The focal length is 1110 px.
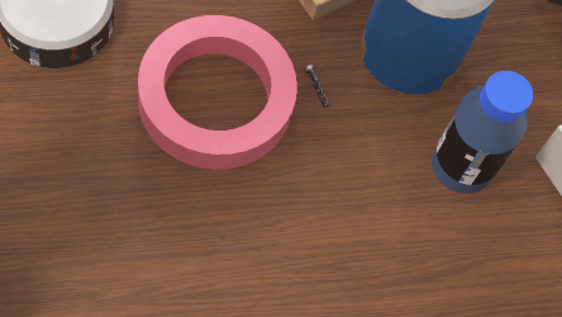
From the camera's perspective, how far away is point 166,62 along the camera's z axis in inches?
30.82

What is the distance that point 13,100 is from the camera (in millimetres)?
782

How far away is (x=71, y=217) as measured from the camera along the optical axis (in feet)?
2.458

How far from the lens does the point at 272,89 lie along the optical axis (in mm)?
784

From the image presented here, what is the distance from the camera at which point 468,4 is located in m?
0.730

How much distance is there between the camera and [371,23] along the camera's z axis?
2.608 ft

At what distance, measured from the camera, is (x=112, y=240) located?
0.746m

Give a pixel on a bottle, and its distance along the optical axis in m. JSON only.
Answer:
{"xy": [482, 133], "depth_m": 0.724}
